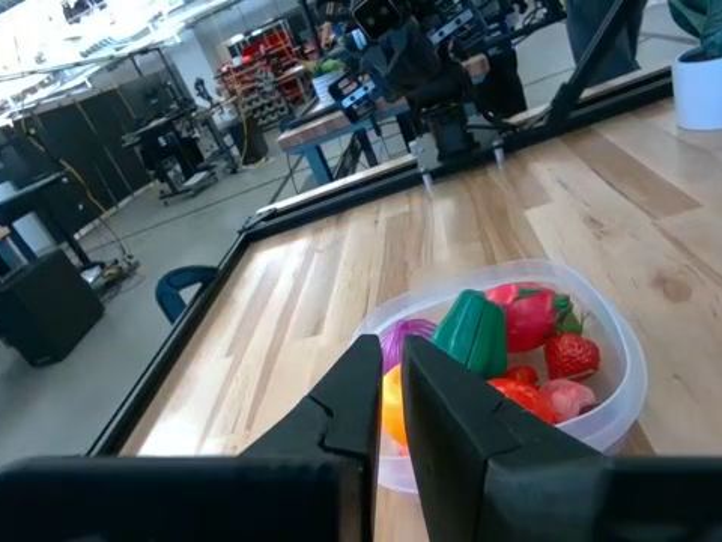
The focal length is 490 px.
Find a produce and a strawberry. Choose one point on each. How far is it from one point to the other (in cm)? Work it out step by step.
Produce: pixel (468, 336), depth ≈ 29.4 cm
Strawberry: pixel (572, 356), depth ≈ 28.9 cm
Gap across the image ≈ 6.2 cm
Depth gap = 29.4 − 28.9 = 0.5 cm
Distance = √(gap across the image² + depth gap²) = √(6.2² + 0.5²) = 6.2 cm
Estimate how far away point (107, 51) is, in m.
4.914
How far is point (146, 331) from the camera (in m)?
3.075
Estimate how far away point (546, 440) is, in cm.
6.2
